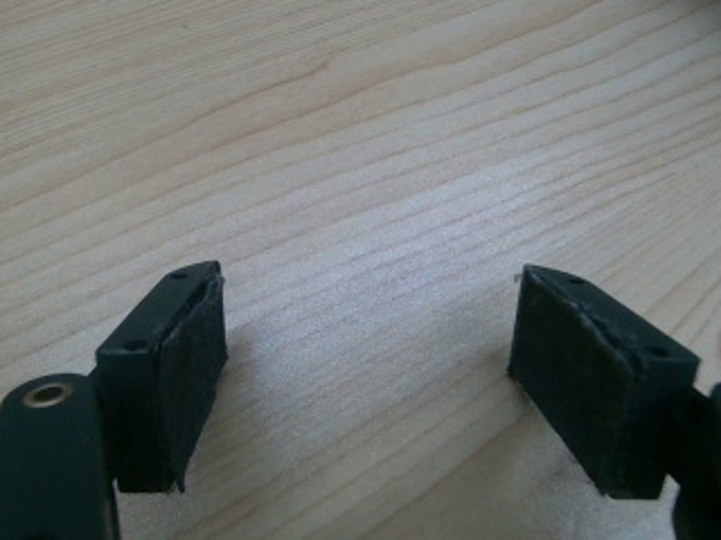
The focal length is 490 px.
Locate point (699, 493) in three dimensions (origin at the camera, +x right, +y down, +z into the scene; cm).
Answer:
(4.6, 3.0, 6.9)

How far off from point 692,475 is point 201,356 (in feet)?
0.248

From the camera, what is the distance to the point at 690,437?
0.073 m

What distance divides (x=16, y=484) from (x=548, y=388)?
0.302 feet

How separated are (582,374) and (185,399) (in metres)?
0.069

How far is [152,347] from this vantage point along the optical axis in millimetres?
63

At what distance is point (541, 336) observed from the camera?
11.1 cm

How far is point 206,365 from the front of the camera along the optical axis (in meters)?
0.085

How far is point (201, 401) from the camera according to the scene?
82mm

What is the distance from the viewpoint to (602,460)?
0.274 feet

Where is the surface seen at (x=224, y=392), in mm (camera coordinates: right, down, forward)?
(-35, 32, 124)

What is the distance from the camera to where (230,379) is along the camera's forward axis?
129 mm

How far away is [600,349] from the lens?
85 millimetres

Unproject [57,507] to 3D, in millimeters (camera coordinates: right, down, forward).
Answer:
(-28, 22, 43)

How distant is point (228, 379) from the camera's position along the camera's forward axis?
128mm

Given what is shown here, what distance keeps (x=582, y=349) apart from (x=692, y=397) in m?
0.018
